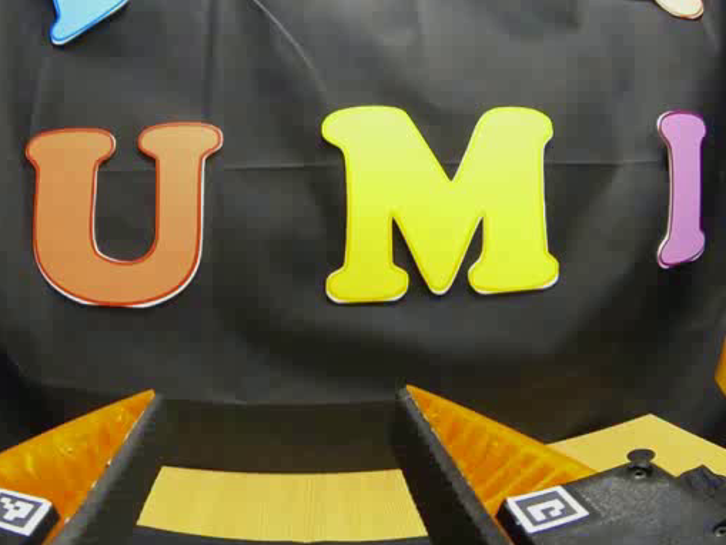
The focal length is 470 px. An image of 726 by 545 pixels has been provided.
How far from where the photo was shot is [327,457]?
68.6 centimetres

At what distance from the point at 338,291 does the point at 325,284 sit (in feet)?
0.069

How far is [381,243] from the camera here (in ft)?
2.071

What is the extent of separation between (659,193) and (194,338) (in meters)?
0.762

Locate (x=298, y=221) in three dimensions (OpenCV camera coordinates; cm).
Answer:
(-8.7, -7.8, 61.7)

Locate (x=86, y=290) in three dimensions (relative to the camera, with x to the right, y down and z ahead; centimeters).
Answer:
(-40.0, 4.1, 58.0)

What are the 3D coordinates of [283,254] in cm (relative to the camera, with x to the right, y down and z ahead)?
(-10.9, -2.7, 61.7)

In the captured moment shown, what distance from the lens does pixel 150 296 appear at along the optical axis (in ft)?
1.957

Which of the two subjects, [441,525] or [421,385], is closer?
[441,525]

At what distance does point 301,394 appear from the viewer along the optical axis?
637 millimetres

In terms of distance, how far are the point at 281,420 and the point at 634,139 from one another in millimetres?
742

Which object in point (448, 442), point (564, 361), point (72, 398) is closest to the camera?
point (448, 442)

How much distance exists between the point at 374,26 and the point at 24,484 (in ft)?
2.392

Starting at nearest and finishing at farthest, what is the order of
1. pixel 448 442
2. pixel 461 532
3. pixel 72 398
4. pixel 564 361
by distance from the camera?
pixel 461 532
pixel 448 442
pixel 72 398
pixel 564 361

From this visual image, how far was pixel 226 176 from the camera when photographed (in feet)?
1.972

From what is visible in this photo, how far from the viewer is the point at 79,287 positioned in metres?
0.578

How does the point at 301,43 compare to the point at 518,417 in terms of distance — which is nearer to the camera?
the point at 301,43

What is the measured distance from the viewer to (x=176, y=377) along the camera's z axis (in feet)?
1.982

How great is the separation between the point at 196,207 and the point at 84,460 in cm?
55.8

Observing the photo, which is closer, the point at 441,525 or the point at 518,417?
the point at 441,525

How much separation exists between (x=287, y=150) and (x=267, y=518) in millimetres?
594

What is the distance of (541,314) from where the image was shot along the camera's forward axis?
655 millimetres

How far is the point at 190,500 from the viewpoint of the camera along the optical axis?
567 mm
